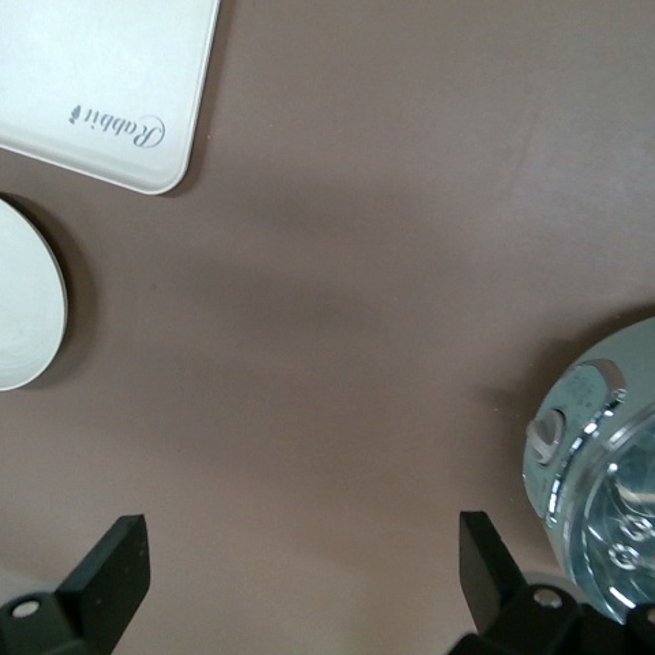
Operator: How far is the tray near <85, 88> from the end of the gripper fingers, in mm? Just the number.
Robot: 432
